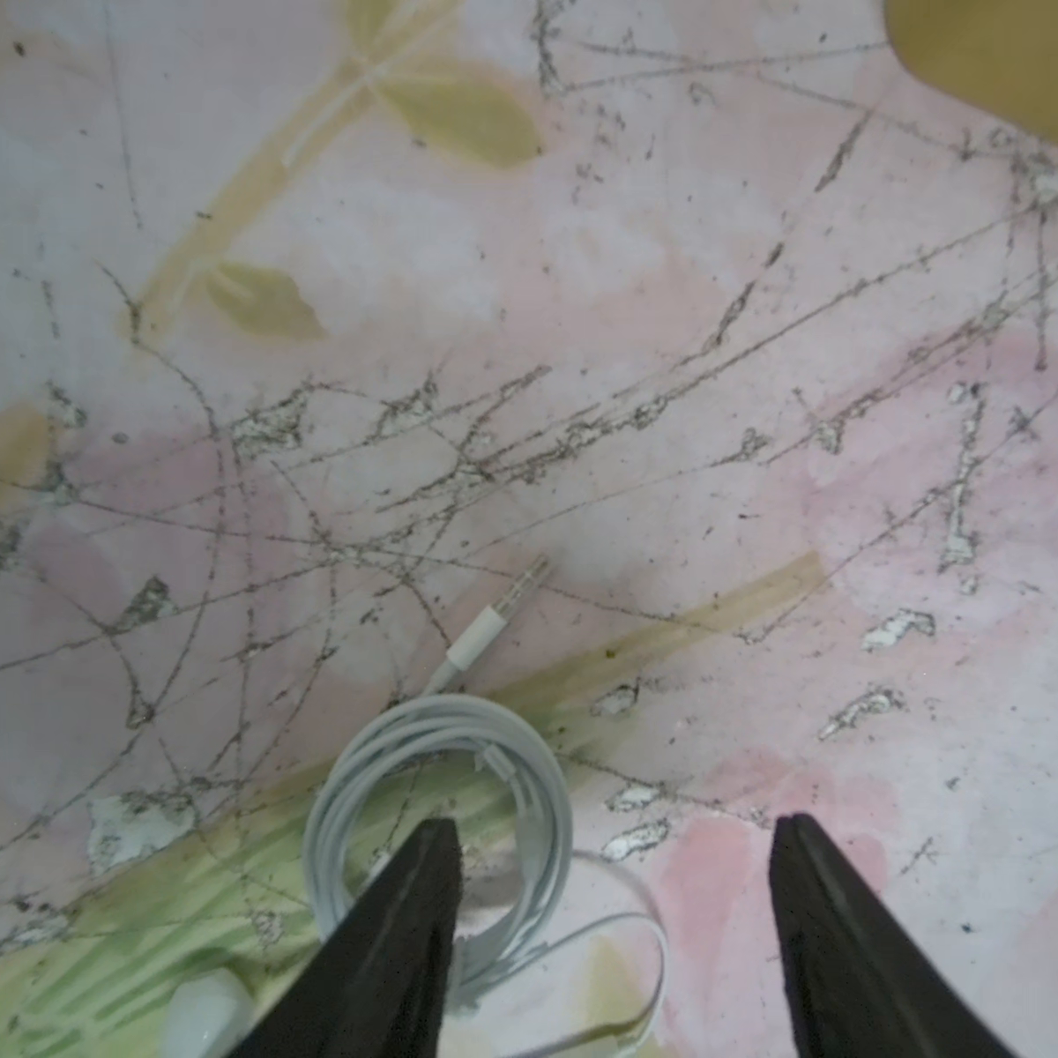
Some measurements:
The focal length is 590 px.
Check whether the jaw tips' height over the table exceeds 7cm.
no

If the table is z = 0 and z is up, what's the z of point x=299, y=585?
about 0.0cm

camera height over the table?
about 12.0cm

